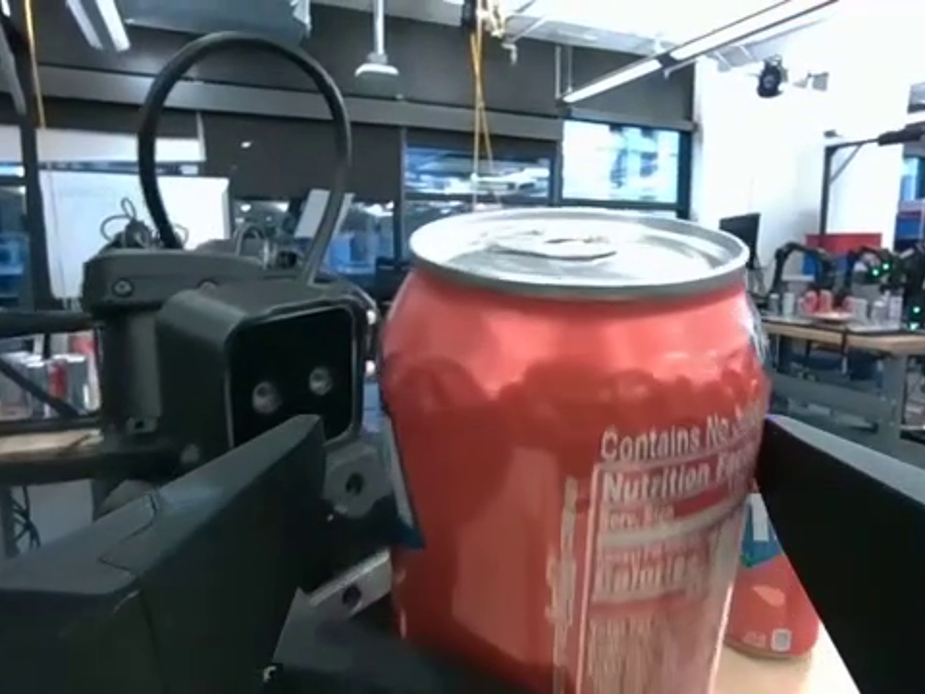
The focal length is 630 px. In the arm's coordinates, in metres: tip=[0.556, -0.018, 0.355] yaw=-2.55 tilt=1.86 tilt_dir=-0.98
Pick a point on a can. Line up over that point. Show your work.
Can: at (569, 453)
Spot straight below the gripper: (556, 447)
Offset right in the picture ~ -0.001 m
Offset up in the picture ~ -0.025 m
Picture right, in the arm's axes = (cos(yaw), sin(yaw)) = (cos(-2.55), sin(-2.55)) = (-0.830, -0.558)
Picture up, in the arm's axes = (-sin(yaw), cos(yaw)) = (0.558, -0.830)
Move = offset right * picture right + offset up * picture up = -0.001 * (-0.830, -0.558) + (-0.025) * (0.558, -0.830) = (-0.013, 0.021) m
New position = tip + move = (0.556, -0.018) + (-0.013, 0.021) = (0.543, 0.003) m
Distance to move = sqrt((-0.013)**2 + 0.021**2) = 0.025 m
Lined up before the move (within 0.02 m)? 0.025 >= 0.02, so no
